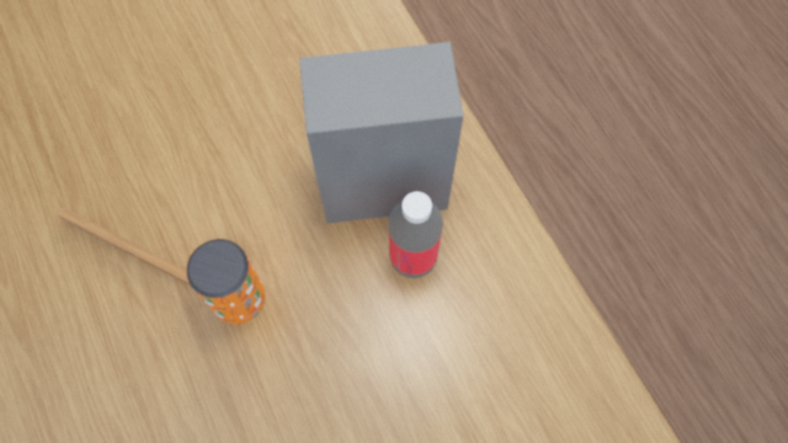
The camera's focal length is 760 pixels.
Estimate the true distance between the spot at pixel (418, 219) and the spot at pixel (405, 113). 11 centimeters
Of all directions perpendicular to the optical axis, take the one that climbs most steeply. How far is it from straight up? 68°
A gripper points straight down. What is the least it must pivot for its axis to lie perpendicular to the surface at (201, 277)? 0°
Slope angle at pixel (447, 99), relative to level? 0°
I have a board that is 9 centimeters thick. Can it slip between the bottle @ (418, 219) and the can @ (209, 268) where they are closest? yes
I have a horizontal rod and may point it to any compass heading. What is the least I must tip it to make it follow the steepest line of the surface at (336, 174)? 90°
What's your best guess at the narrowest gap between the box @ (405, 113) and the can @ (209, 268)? 11 centimeters
